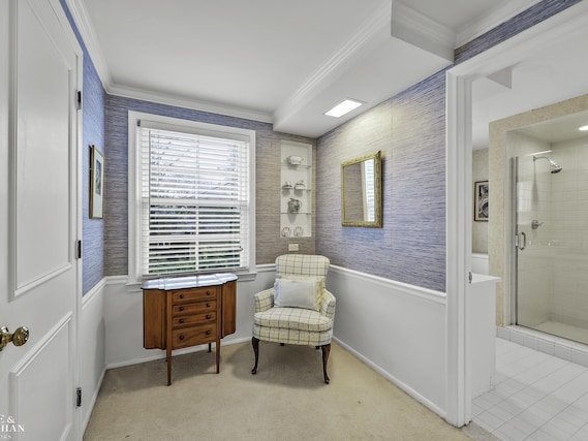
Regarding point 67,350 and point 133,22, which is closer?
point 67,350

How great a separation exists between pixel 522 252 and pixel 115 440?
13.8 feet

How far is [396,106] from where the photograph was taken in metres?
2.28

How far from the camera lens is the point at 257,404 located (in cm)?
198

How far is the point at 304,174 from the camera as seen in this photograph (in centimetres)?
339

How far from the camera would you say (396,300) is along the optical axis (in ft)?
7.44

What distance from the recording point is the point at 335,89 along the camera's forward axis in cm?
219

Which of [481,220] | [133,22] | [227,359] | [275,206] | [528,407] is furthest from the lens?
[481,220]

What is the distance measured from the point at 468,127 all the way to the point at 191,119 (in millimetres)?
2408

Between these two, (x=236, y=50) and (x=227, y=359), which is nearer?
(x=236, y=50)

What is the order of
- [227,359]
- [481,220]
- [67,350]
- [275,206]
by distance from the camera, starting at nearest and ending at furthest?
[67,350]
[227,359]
[275,206]
[481,220]

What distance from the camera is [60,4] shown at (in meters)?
1.31

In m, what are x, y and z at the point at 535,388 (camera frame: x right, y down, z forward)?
(1.91, 1.33, 2.20)

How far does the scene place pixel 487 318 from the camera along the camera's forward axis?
2134mm

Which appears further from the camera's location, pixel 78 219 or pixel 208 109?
pixel 208 109

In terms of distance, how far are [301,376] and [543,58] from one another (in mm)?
2970

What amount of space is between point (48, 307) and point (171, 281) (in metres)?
1.28

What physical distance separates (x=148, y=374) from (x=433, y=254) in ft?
8.26

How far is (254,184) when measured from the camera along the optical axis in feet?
9.95

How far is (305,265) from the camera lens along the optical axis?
294cm

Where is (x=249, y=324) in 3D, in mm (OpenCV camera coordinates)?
(-494, 1154, 3030)

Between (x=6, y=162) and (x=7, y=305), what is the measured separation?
0.46 meters

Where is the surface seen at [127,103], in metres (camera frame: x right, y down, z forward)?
(-1.52, -1.07, 2.49)
